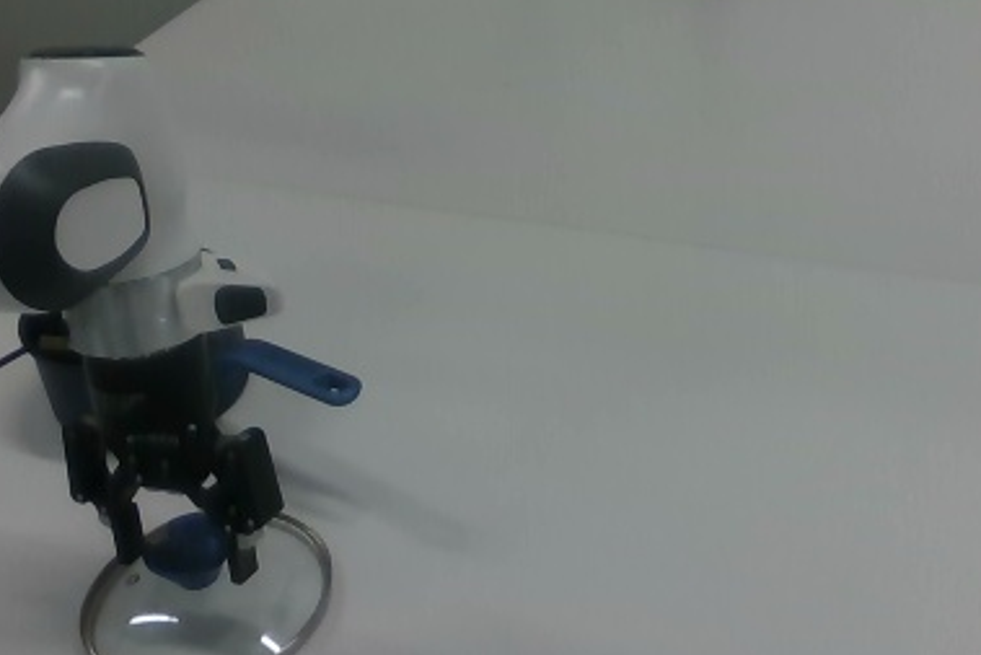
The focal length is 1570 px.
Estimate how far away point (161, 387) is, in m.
0.948
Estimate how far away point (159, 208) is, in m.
0.916
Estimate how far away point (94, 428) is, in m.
1.015
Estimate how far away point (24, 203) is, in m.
0.814
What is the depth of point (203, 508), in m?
0.981
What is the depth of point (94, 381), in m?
0.954
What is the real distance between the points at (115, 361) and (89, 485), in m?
0.111
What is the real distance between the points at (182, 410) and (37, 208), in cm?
19.1
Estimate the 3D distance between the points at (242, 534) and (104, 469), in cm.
11.9
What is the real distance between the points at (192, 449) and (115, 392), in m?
0.061
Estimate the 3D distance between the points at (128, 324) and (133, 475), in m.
0.124
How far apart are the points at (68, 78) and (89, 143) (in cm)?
4.0
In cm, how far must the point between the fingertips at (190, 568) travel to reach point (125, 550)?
4.6
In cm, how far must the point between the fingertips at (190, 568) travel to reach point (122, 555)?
4.7
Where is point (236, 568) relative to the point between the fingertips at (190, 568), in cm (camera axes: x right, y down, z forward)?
3.6, -0.6, -3.6
